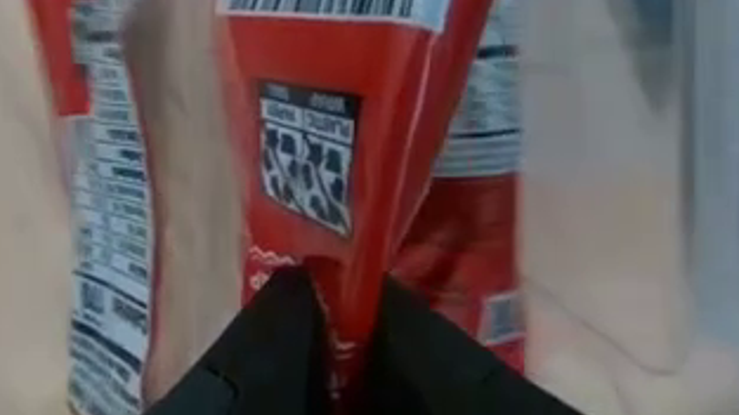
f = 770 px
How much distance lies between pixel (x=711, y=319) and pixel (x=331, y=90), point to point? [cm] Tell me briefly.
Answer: Going straight from pixel (x=711, y=319) to pixel (x=331, y=90) covers 20.2 centimetres.
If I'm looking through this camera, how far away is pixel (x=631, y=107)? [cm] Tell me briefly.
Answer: Pixel (x=631, y=107) appears at a camera distance of 23.9 centimetres.
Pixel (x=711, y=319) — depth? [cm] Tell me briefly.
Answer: From where the picture was taken, pixel (x=711, y=319) is about 25.8 centimetres away.
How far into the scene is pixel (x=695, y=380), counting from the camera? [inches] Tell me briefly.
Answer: Pixel (x=695, y=380) has a depth from the camera of 10.3 inches.
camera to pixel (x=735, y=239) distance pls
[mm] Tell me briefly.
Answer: Pixel (x=735, y=239) appears at a camera distance of 253 millimetres.
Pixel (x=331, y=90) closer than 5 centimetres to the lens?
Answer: no
